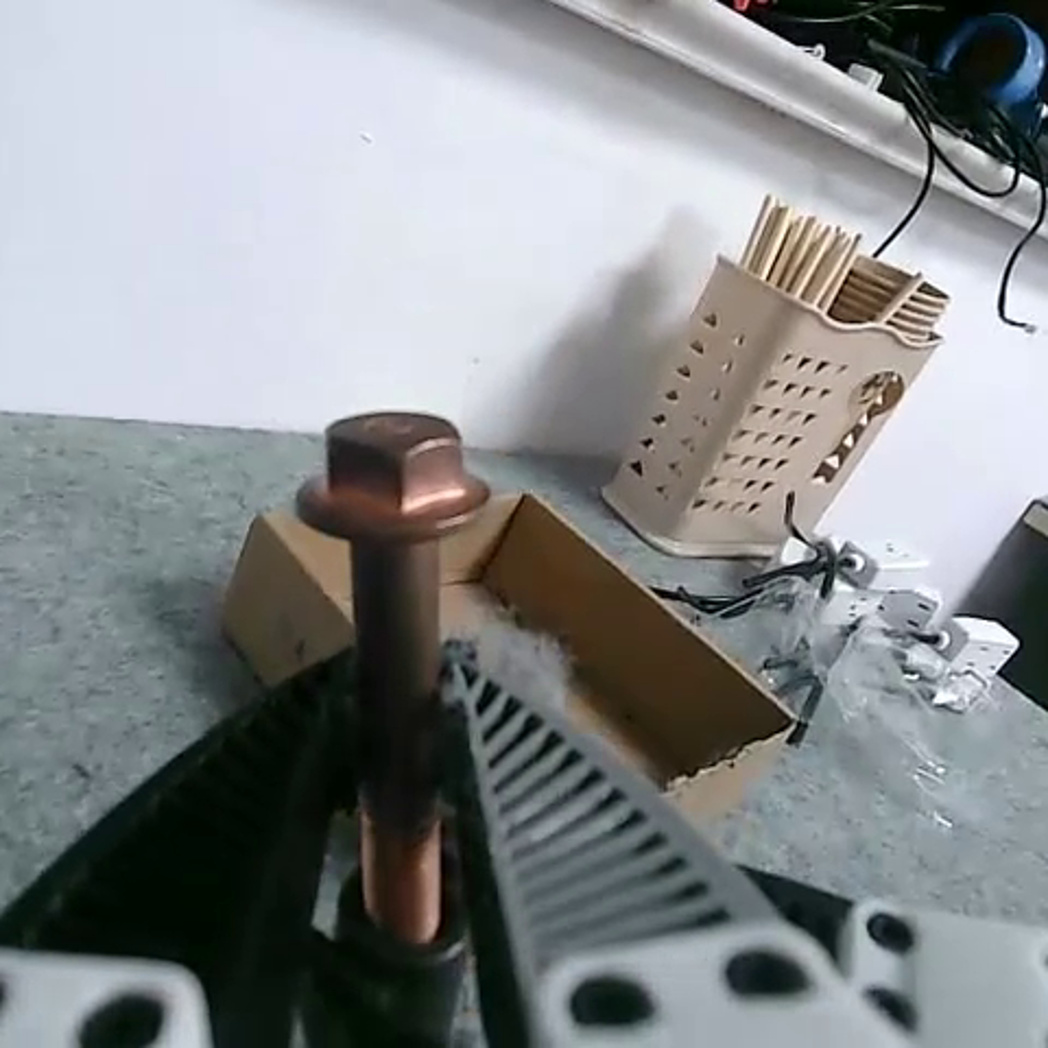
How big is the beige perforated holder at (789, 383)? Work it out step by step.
True size ≈ 15.8 cm
Opposite edges: (693, 556), (822, 315)
Size in pixels = √((822 − 693)² + (556 − 315)²) = 273 px
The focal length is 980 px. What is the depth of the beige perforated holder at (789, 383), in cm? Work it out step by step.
Distance = focal length × true size ÷ size in pixels = 980 × 15.8 ÷ 273 = 56.7 cm
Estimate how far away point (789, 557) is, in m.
0.606
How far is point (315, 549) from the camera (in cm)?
36.4
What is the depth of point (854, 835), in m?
0.404
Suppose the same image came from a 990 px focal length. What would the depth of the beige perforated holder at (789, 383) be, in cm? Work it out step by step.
Distance = focal length × true size ÷ size in pixels = 990 × 15.8 ÷ 273 = 57.3 cm
